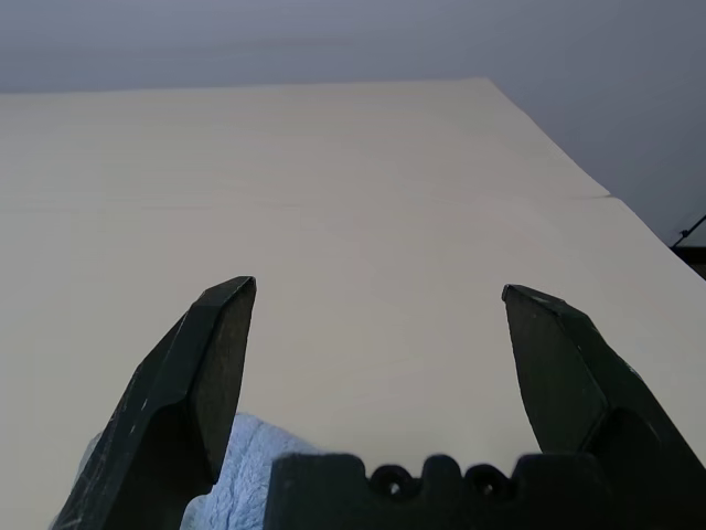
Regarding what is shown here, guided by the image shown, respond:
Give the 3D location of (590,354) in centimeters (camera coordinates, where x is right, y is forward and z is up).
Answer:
(4.8, 8.5, -1.8)

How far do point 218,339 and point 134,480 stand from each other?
0.033 metres

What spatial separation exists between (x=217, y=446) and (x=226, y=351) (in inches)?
0.77

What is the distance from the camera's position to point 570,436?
0.086 meters

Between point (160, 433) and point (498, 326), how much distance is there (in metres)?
0.240

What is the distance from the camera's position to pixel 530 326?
4.29 inches

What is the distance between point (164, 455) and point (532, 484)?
0.058 meters

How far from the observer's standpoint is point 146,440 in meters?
0.067

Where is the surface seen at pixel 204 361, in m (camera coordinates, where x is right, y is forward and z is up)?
(-0.027, 0.082, -0.018)

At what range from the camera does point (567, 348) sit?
0.295 ft

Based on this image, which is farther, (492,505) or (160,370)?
(160,370)

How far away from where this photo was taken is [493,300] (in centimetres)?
29.3

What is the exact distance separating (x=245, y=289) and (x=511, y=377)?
0.181 meters

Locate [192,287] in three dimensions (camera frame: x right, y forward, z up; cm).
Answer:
(-12.0, 33.5, -1.8)

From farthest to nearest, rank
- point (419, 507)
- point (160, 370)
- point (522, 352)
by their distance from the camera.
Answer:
point (522, 352) → point (160, 370) → point (419, 507)

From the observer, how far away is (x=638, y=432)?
72mm

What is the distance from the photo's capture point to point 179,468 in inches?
3.05

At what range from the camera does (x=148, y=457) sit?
6.7 cm

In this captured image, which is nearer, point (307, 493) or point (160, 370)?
point (307, 493)

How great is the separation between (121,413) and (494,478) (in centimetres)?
5.8

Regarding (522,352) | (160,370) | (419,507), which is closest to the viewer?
(419,507)

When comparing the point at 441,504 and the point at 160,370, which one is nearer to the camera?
the point at 441,504

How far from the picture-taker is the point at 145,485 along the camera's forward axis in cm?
6.6
